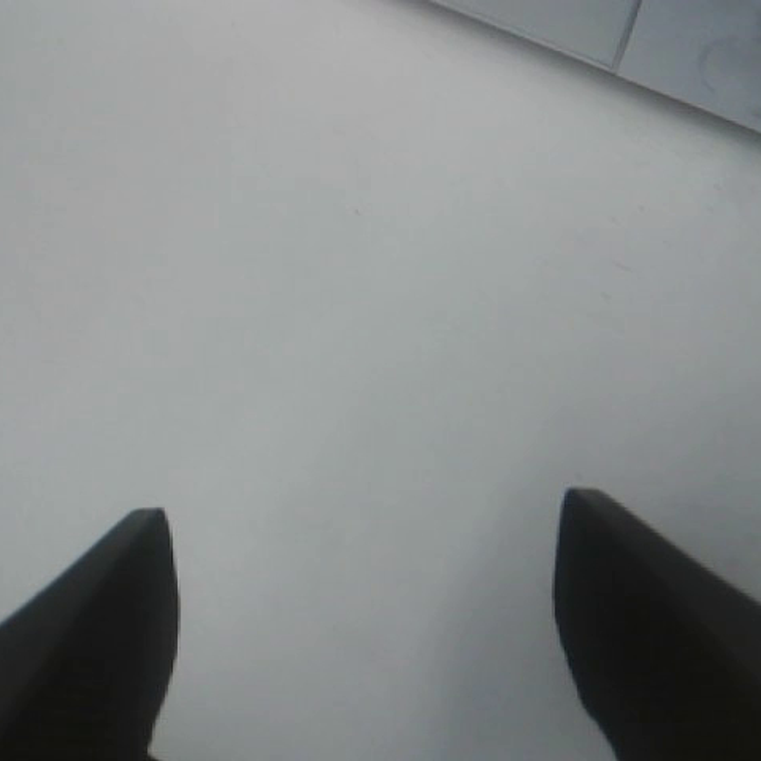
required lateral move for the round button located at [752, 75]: Right.
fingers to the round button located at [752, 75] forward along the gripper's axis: 17.9 centimetres.
